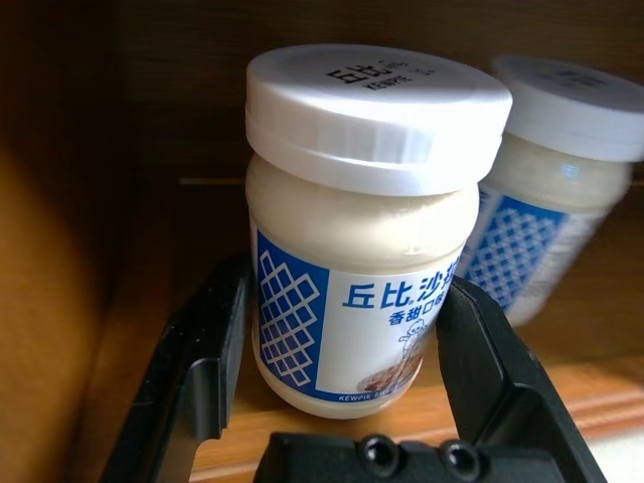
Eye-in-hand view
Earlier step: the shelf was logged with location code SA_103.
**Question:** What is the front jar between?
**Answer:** The front jar is between the two black gripper fingers.

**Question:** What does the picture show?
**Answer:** A black gripper is around a white-lidded jar with a blue and white label on a wooden shelf, with a similar jar behind it.

**Question:** How far does the surface at (179,342) lie from the point of view of this shot?
**Answer:** approx. 0.072 m

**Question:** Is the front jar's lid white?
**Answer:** Yes, the front jar has a white lid.

**Question:** the surface at (340,87) vs the surface at (569,83), which is further away
**Answer:** the surface at (569,83)

**Question:** What's the distance to the white bottle at (362,230) from the camera position?
**Answer:** approx. 0.072 m

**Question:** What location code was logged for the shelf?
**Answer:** SA_103

